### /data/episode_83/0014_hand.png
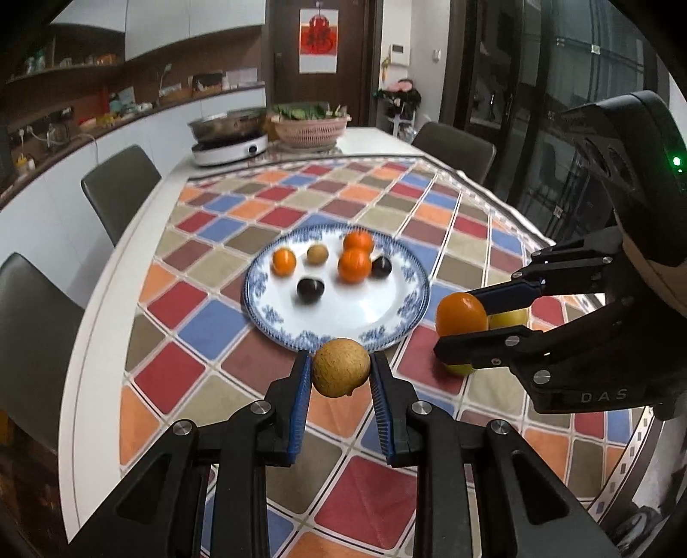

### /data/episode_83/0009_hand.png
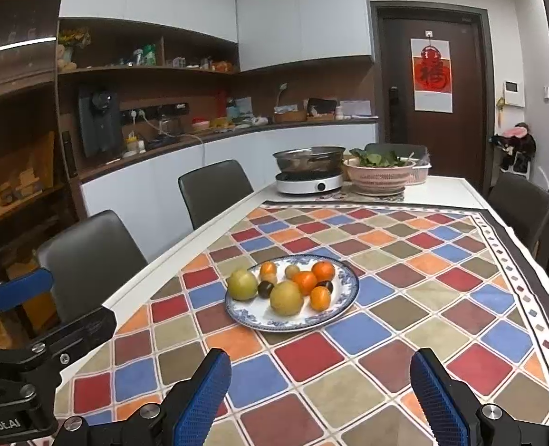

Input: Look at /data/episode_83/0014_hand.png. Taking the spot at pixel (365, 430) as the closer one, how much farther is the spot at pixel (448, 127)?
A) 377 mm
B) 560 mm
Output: B
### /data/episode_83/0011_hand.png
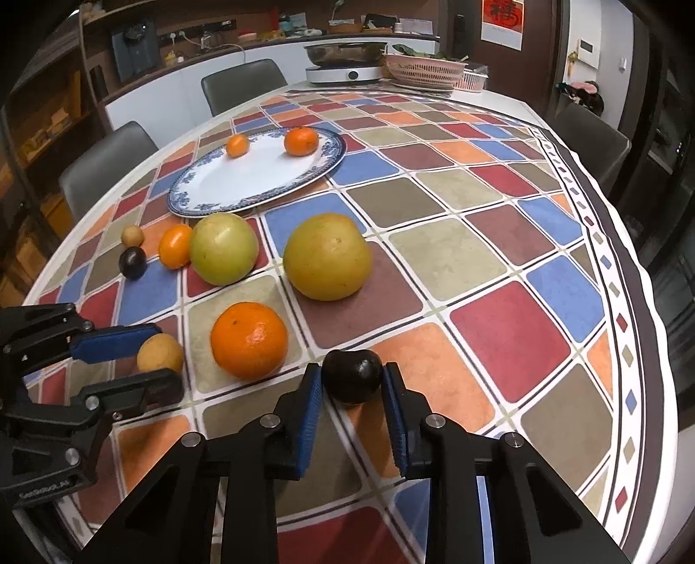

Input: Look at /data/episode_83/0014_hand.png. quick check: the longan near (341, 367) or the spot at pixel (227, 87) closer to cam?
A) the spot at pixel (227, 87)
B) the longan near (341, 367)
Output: B
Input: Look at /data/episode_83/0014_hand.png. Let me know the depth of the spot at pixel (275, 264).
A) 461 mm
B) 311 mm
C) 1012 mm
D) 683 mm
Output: B
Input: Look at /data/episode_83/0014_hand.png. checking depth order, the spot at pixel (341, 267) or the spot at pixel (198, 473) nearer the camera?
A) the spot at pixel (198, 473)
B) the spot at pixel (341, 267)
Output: A
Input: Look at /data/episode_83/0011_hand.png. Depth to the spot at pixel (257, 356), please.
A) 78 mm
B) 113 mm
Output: B
